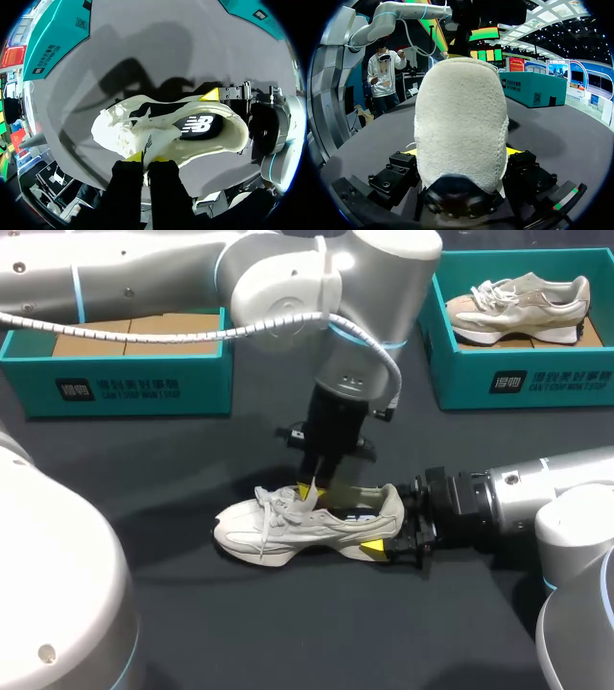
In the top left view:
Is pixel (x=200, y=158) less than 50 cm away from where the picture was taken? yes
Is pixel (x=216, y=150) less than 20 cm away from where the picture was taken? yes
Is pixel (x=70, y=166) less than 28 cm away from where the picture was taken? no
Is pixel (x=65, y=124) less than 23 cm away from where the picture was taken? no
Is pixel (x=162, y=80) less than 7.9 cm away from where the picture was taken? no
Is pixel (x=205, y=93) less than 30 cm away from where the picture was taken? yes
